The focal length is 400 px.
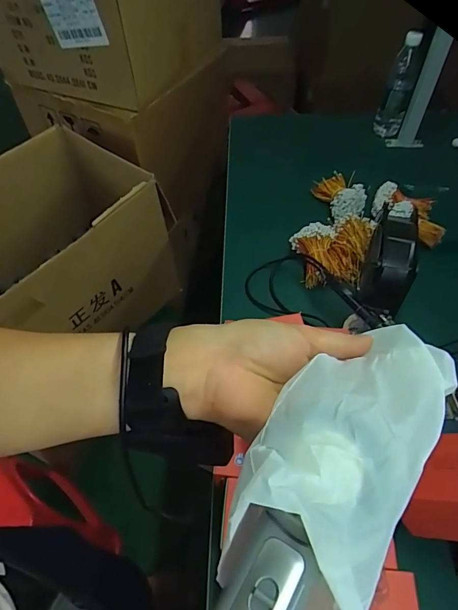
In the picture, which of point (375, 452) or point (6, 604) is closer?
point (375, 452)

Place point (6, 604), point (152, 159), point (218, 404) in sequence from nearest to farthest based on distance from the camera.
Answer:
point (218, 404), point (6, 604), point (152, 159)

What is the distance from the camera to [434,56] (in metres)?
0.92

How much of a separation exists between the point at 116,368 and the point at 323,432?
12.9 centimetres

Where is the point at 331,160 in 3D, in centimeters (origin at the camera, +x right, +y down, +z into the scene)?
(33.6, -47.6, 132.5)

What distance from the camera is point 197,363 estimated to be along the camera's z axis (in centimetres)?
23.0

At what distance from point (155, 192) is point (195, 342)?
29.55 inches

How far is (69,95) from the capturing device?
3.431 ft

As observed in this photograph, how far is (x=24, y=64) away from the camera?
1.03 m

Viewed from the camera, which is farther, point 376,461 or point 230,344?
point 230,344

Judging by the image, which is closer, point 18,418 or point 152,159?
point 18,418

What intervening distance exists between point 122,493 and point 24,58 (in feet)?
4.06

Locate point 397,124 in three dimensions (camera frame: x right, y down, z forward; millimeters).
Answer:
(405, -436, 970)

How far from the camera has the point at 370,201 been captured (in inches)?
31.54

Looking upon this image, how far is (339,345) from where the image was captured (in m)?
0.27

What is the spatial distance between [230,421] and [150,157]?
197.7cm

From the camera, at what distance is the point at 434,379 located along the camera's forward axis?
21.9 centimetres

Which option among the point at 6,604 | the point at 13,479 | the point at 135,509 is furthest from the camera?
the point at 135,509

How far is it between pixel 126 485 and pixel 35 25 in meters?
1.25

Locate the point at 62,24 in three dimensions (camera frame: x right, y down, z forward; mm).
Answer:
(-371, -626, 896)

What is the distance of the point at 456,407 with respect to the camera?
1.661 ft

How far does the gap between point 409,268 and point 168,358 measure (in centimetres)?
47.5

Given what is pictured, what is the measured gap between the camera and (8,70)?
1.07 meters
